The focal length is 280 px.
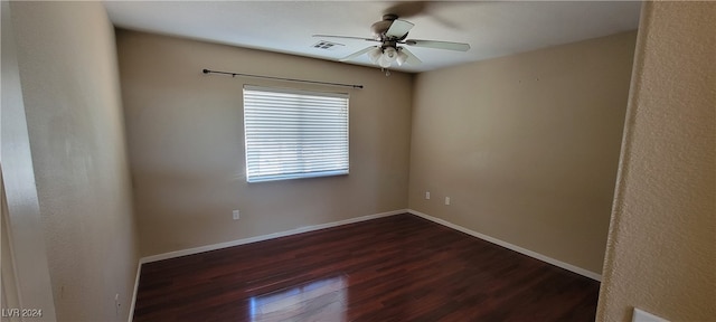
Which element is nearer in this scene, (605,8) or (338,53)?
(605,8)

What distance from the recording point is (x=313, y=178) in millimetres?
3848

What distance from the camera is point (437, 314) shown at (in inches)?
87.0

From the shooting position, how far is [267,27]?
2.48m

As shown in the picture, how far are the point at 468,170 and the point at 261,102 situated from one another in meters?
2.85

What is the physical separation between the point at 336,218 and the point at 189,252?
185cm

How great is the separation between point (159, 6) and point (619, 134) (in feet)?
12.9

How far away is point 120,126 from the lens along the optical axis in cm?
237

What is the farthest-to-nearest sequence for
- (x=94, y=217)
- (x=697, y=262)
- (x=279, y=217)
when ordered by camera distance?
(x=279, y=217)
(x=94, y=217)
(x=697, y=262)

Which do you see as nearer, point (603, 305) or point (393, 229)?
point (603, 305)

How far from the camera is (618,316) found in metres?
0.57

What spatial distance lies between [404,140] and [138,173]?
352 cm

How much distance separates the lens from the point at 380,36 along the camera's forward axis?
7.33 feet

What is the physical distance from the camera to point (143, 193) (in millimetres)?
2850

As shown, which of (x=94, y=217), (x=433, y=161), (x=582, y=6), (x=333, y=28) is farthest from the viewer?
(x=433, y=161)

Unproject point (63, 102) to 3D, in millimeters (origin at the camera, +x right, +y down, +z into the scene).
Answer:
(-1122, -224, 1071)

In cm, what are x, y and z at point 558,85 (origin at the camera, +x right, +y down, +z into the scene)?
(208, -78, 292)

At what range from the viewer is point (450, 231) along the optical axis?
3.96m

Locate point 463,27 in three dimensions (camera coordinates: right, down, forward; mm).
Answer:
(907, -1147, 2416)

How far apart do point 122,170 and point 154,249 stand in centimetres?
112

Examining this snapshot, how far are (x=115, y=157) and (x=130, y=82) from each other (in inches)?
41.4

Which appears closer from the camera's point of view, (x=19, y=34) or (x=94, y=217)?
(x=19, y=34)

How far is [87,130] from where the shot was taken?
140cm
